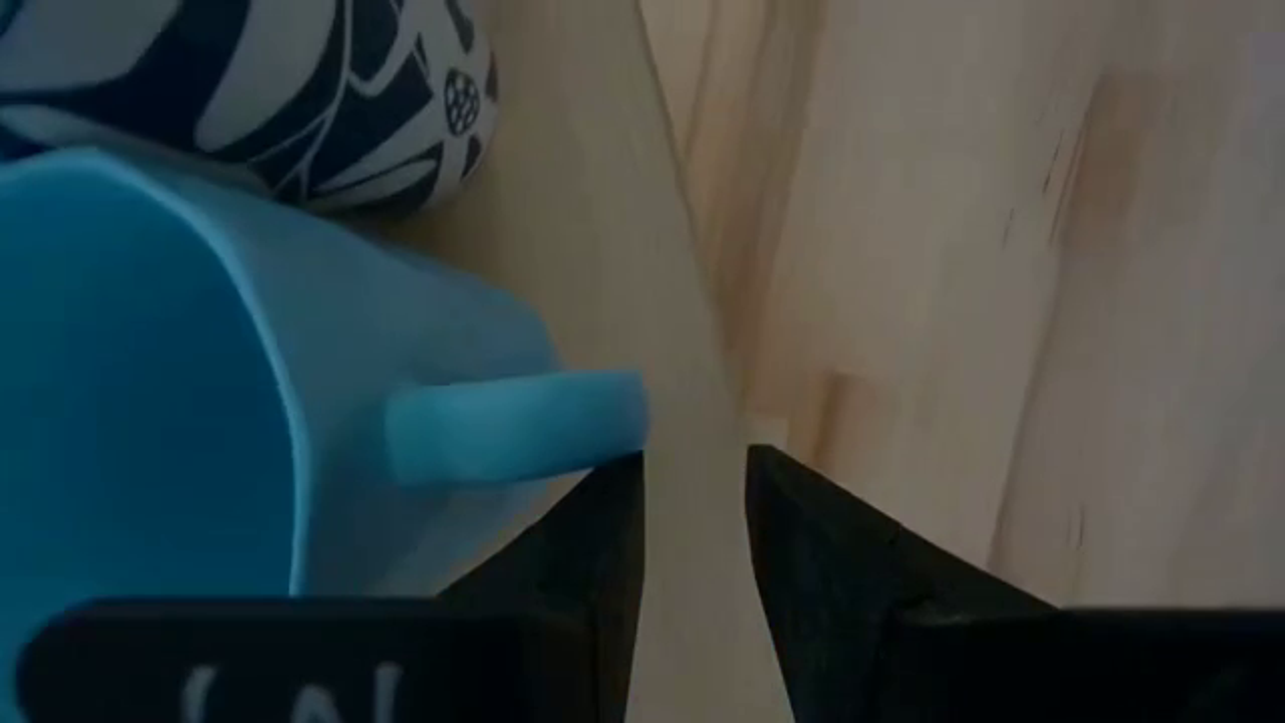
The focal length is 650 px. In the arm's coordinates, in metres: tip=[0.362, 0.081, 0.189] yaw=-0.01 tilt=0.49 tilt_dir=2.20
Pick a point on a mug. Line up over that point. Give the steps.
Mug: pixel (310, 99)
Spot straight below the gripper: (803, 427)
Offset right in the picture ~ -0.063 m
Offset up in the picture ~ 0.064 m
Picture right, in the arm's axes = (cos(yaw), sin(yaw)) = (cos(-0.01), sin(-0.01)) = (1.000, -0.010)
Picture up, in the arm's axes = (-sin(yaw), cos(yaw)) = (0.010, 1.000)
Move = offset right * picture right + offset up * picture up = -0.063 * (1.000, -0.010) + 0.064 * (0.010, 1.000) = (-0.062, 0.065) m
New position = tip + move = (0.362, 0.081) + (-0.062, 0.065) = (0.300, 0.146) m
Distance to move = sqrt((-0.062)**2 + 0.065**2) = 0.090 m
Already lined up (within 0.02 m)? 0.090 >= 0.02, so no
